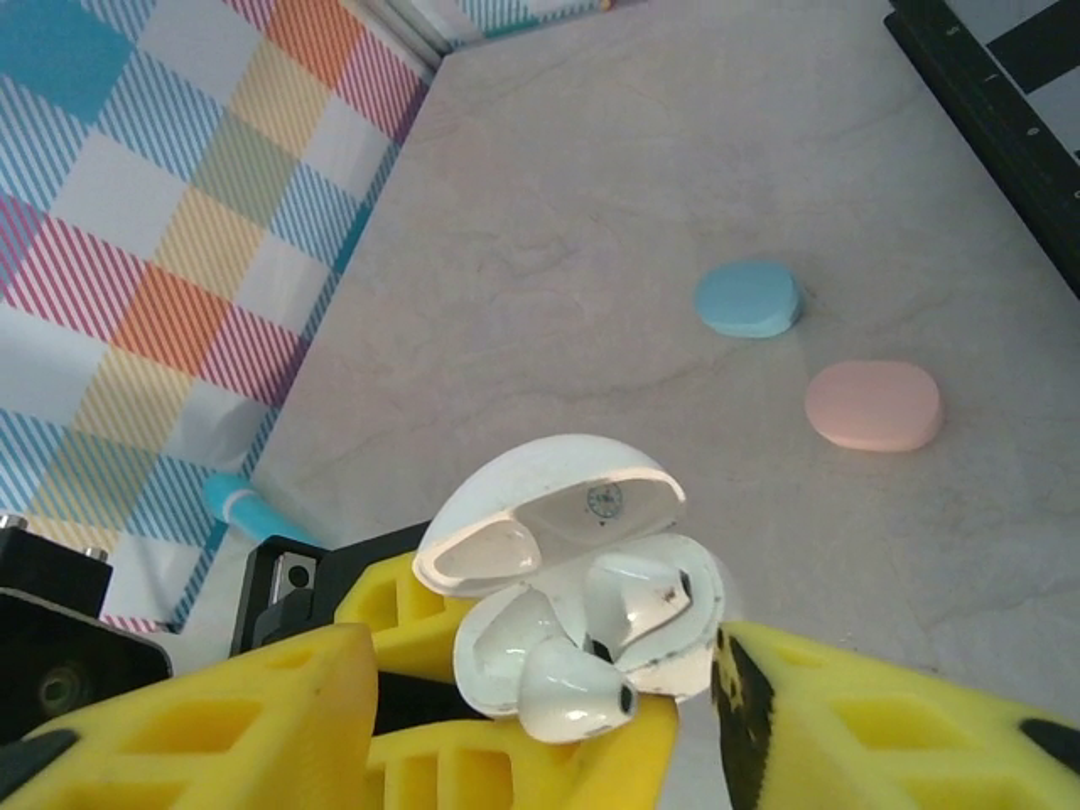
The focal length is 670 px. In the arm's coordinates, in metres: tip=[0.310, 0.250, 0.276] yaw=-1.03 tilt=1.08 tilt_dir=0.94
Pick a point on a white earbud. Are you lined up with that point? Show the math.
White earbud: at (576, 696)
Going straight down, the gripper lands at: (558, 660)
Gap right in the picture: about 0.003 m
Gap up in the picture: about -0.005 m
Picture right, in the arm's axes = (cos(yaw), sin(yaw)) = (cos(-1.03), sin(-1.03)) = (0.515, -0.857)
Picture up, in the arm's axes = (-sin(yaw), cos(yaw)) = (0.857, 0.515)
Move = gap right * picture right + gap up * picture up = 0.003 * (0.515, -0.857) + (-0.005) * (0.857, 0.515) = (-0.003, -0.005) m
Target = tip + move = (0.310, 0.250) + (-0.003, -0.005) = (0.307, 0.245) m
Length of the move = sqrt((-0.003)^2 + (-0.005)^2) = 0.006 m
Lined up (within 0.02 m)? 0.006 < 0.02, so yes
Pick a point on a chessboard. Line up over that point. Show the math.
Chessboard: at (999, 59)
Going straight down, the gripper lands at: (558, 660)
Gap right in the picture: about 0.119 m
Gap up in the picture: about 0.277 m
Picture right, in the arm's axes = (cos(yaw), sin(yaw)) = (cos(-1.03), sin(-1.03)) = (0.515, -0.857)
Picture up, in the arm's axes = (-sin(yaw), cos(yaw)) = (0.857, 0.515)
Move = gap right * picture right + gap up * picture up = 0.119 * (0.515, -0.857) + 0.277 * (0.857, 0.515) = (0.299, 0.041) m
Target = tip + move = (0.310, 0.250) + (0.299, 0.041) = (0.609, 0.291) m
Length of the move = sqrt(0.299^2 + 0.041^2) = 0.302 m
Lined up before the move (within 0.02 m)? 0.302 >= 0.02, so no
